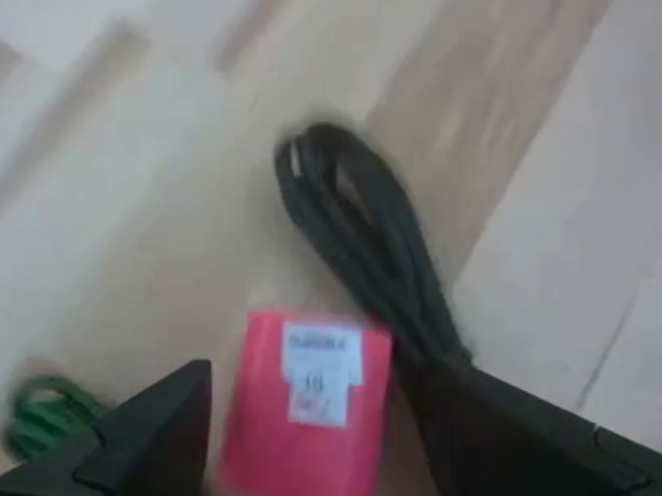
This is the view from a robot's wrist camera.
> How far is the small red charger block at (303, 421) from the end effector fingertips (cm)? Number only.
1.0
